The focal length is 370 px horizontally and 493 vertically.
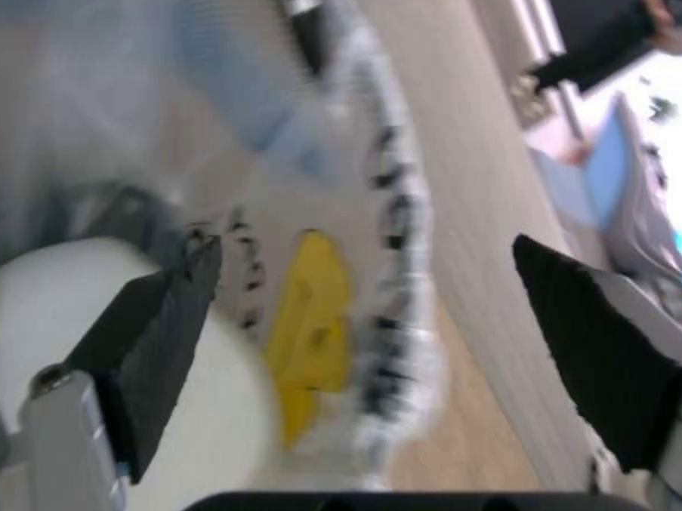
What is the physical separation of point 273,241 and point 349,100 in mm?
78

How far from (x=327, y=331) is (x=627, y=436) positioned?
135 millimetres

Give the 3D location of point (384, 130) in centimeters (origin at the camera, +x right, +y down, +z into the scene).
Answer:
(2.2, -4.6, 17.7)

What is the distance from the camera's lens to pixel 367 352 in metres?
0.181

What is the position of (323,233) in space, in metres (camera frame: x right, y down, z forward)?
(-0.009, -0.009, 0.199)

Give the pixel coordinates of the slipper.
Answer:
[54, 321]

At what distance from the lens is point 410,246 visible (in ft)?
0.582

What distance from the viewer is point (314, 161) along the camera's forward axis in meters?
0.197

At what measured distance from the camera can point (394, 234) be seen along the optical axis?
18.0 centimetres

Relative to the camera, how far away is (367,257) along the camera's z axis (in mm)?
187

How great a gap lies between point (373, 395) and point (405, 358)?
0.021 m

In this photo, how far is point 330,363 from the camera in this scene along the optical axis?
0.194m

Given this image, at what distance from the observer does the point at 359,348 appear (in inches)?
7.25

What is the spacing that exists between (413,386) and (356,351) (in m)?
0.033

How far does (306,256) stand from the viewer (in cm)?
20.3
